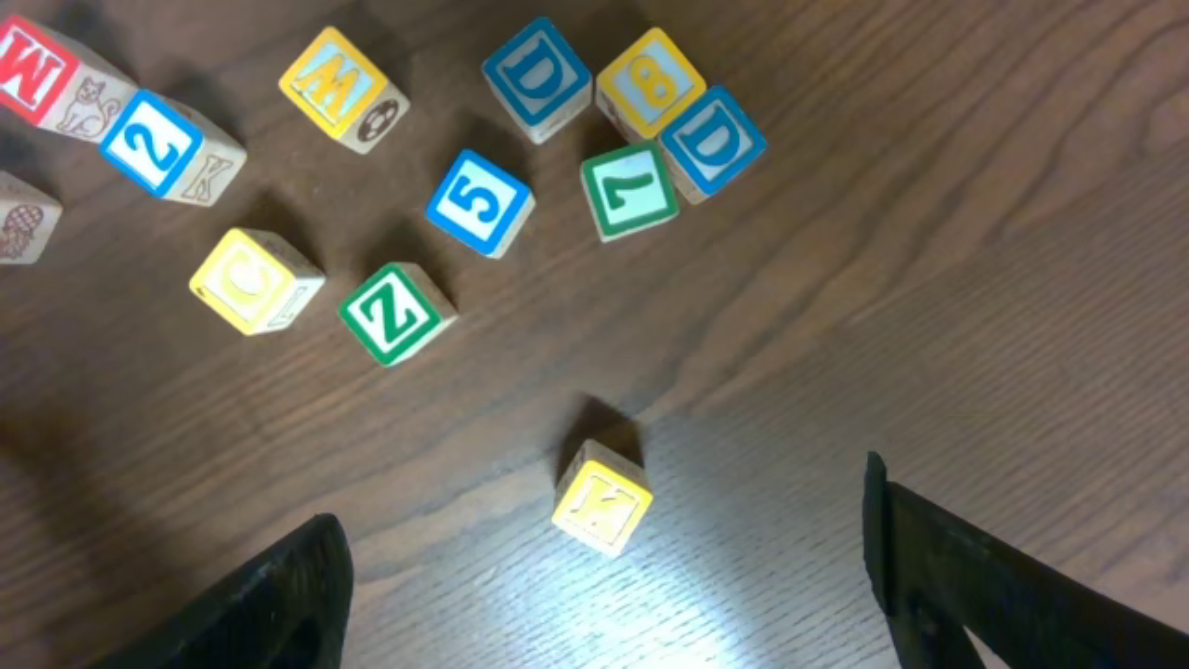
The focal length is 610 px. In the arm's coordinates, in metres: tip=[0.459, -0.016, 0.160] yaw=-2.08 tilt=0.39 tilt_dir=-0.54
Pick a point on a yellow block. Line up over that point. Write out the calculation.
Yellow block: at (331, 82)
Going straight down, the gripper lands at: (585, 397)
Error right in the picture ≈ -0.095 m
Error up in the picture ≈ 0.120 m
Picture right, in the arm's axes = (cos(yaw), sin(yaw)) = (cos(-2.08), sin(-2.08)) = (-0.487, -0.873)
Picture up, in the arm's axes = (-sin(yaw), cos(yaw)) = (0.873, -0.487)
Move = error right × picture right + error up × picture up = -0.095 × (-0.487, -0.873) + 0.120 × (0.873, -0.487) = (0.151, 0.024) m
Target = tip + move = (0.459, -0.016) + (0.151, 0.024) = (0.610, 0.008) m
Length of the move = √(0.151² + 0.024²) = 0.153 m
Lined up before moving (within 0.02 m)? 0.153 ≥ 0.02, so no
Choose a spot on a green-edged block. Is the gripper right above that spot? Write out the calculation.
Green-edged block: at (625, 175)
Going straight down, the gripper lands at: (585, 397)
Error right in the picture ≈ 0.014 m
Error up in the picture ≈ 0.088 m
Picture right, in the arm's axes = (cos(yaw), sin(yaw)) = (cos(-2.08), sin(-2.08)) = (-0.487, -0.873)
Picture up, in the arm's axes = (-sin(yaw), cos(yaw)) = (0.873, -0.487)
Move = error right × picture right + error up × picture up = 0.014 × (-0.487, -0.873) + 0.088 × (0.873, -0.487) = (0.070, -0.055) m
Target = tip + move = (0.459, -0.016) + (0.070, -0.055) = (0.529, -0.071) m
Length of the move = √(0.070² + (-0.055)²) = 0.089 m
Lined up (within 0.02 m)? 0.089 ≥ 0.02, so no
